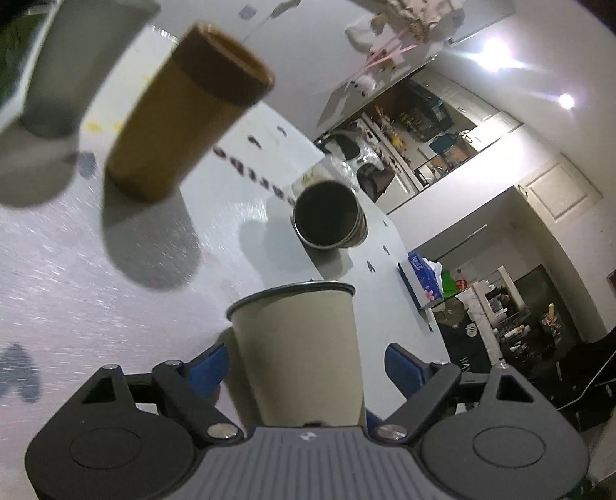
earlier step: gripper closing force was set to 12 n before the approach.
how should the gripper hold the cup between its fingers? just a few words gently, by the sides, keeping it upright
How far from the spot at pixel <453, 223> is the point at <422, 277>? 1.378 meters.
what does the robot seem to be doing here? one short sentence it seems to be reaching its gripper around a light-coloured cup to pick it up.
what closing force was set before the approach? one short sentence the closing force was set to 12 n.
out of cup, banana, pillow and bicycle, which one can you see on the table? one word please cup
